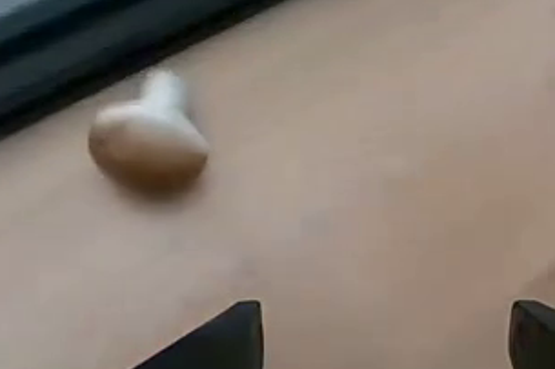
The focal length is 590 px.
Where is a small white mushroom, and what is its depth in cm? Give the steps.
Pixel: (150, 146)
Edges: (93, 156), (188, 119)
Span in pixels = sqrt((188 - 93)**2 + (156 - 119)**2) = 102 px
Physical span ~ 2.8 cm
Depth = focal length * physical span / span in pixels = 590 * 2.8 / 102 = 16.2 cm
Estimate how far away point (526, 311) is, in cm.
10.3
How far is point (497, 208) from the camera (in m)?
0.181
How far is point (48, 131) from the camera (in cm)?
16.1
